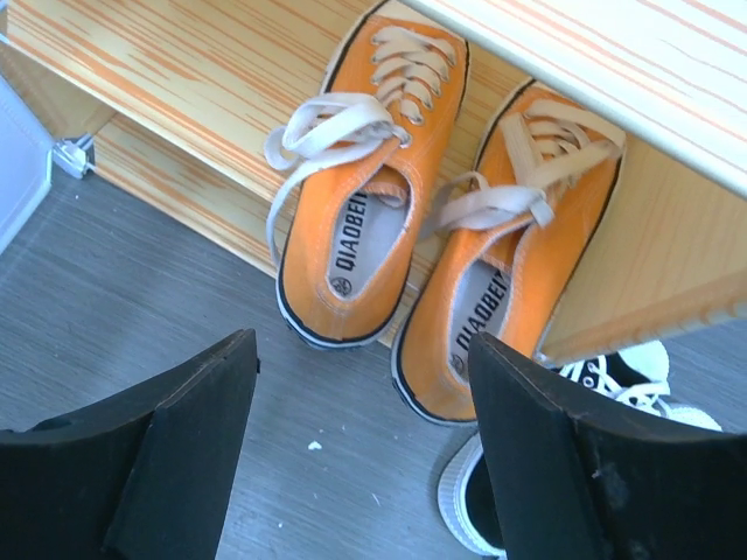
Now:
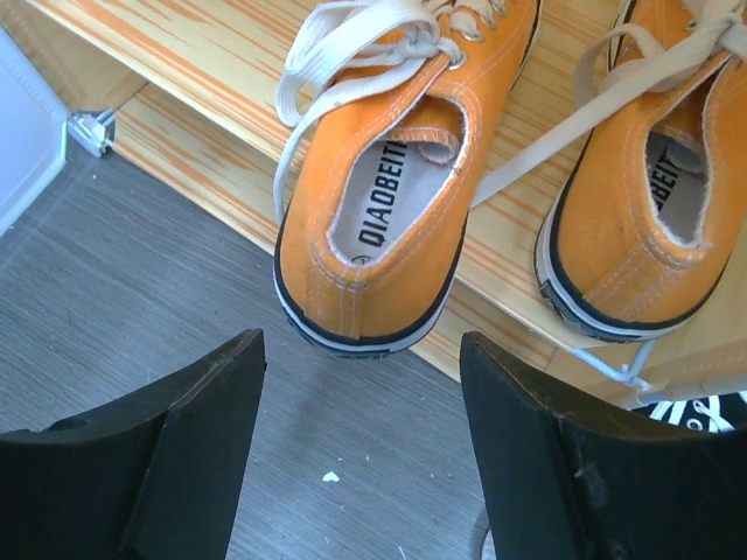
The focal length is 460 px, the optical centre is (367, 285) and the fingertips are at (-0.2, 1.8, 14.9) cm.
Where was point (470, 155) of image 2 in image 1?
[414, 217]
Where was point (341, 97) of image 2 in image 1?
[323, 163]
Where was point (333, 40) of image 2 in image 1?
[319, 132]
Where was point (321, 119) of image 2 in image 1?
[308, 178]
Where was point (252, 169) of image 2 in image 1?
[227, 188]
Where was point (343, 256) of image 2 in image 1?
[335, 291]
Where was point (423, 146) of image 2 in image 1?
[382, 197]
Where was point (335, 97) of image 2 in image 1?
[319, 163]
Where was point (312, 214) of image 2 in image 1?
[311, 260]
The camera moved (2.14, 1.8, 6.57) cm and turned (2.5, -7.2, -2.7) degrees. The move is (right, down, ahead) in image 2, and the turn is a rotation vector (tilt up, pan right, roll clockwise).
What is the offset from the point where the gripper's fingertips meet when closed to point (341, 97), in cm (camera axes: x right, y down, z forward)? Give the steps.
In image 1: (323, 163)
Lens distortion: small
With the camera's turn undone = (323, 163) rotated by (-2.5, 7.2, 2.7) degrees = (386, 184)
Shift in y = 184 - 97 = 87 px
Pixels from centre = 184 - 285 = -101 px
Depth = (focal length · move down - pixels from centre · move ahead) / shift = (460 · 1.8 - (-101) · 6.57) / 87 = (828 - (-663.57)) / 87 = 1491.57 / 87 = 17.1 cm
Right of the camera = (x - centre x) · depth / focal length = (341 - 367) · 17.1 / 460 = -1.0 cm
Down from the camera = (y - centre y) · depth / focal length = (97 - 285) · 17.1 / 460 = -7.0 cm
Offset = (right, down, depth) - fingertips = (-1.0, -7.0, 17.1) - (-0.2, 1.8, 14.9) = (-0.8, -8.8, 2.2) cm
Between the fingers? no
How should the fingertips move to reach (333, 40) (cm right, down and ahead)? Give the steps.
In image 1: (319, 132)
Lens distortion: small
With the camera's turn undone = (319, 132) rotated by (-2.5, 7.2, 2.7) degrees = (384, 154)
Shift in y = 154 - 40 = 114 px
Pixels from centre = 154 - 285 = -131 px
Depth = (focal length · move down - pixels from centre · move ahead) / shift = (460 · 1.8 - (-131) · 6.57) / 114 = (828 - (-860.67)) / 114 = 1688.67 / 114 = 14.8 cm
Right of the camera = (x - centre x) · depth / focal length = (333 - 367) · 14.8 / 460 = -1.1 cm
Down from the camera = (y - centre y) · depth / focal length = (40 - 285) · 14.8 / 460 = -7.9 cm
Offset = (right, down, depth) - fingertips = (-1.1, -7.9, 14.8) - (-0.2, 1.8, 14.9) = (-0.9, -9.7, -0.1) cm
Between the fingers? no
